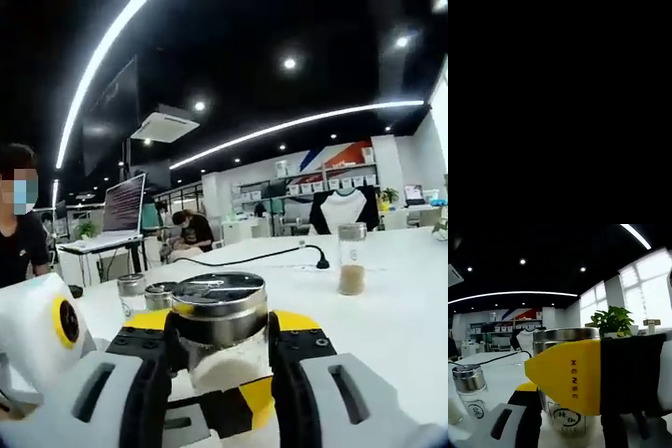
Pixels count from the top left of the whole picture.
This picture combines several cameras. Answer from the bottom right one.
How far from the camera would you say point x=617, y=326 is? Maybe 0.73 meters.
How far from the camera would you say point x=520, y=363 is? Maybe 0.47 meters.
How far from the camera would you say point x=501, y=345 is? Maybe 4.28 meters.
